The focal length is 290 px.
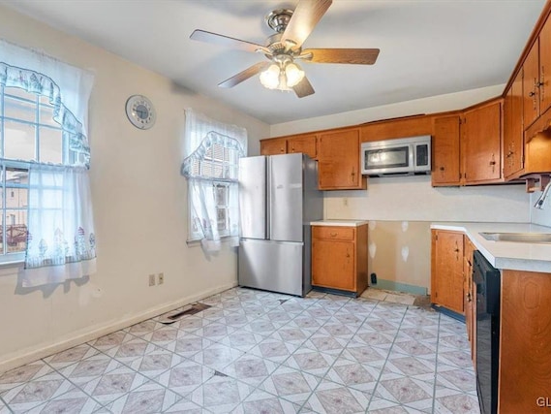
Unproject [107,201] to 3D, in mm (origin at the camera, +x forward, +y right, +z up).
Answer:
(2461, -1469, 51)

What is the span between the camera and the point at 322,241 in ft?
12.1

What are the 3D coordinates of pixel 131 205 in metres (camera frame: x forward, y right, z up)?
(2.65, -1.36, 0.02)

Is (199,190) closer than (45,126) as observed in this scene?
No

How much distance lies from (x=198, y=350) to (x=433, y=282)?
246cm

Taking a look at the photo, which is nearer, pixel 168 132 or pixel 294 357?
pixel 294 357

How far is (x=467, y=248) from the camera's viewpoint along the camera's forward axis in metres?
2.52

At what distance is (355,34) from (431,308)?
2764mm

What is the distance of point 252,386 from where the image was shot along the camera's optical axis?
178cm

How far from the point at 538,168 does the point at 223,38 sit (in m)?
2.29

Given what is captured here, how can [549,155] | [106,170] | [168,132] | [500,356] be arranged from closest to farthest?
[500,356], [549,155], [106,170], [168,132]

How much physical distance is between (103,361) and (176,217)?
4.84ft

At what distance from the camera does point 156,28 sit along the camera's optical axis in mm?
2141

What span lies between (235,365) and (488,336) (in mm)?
1502

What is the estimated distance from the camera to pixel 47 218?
6.64 ft

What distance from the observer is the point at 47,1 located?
182 cm

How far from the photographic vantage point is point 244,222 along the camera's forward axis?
3888mm

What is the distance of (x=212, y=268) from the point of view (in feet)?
11.7

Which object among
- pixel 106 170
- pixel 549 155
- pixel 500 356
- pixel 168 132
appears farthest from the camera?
pixel 168 132

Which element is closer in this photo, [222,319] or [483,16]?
[483,16]

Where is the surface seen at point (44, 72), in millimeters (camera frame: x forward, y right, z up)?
(2009, -1674, 973)

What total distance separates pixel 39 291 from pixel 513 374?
281 centimetres

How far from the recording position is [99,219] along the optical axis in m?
2.39
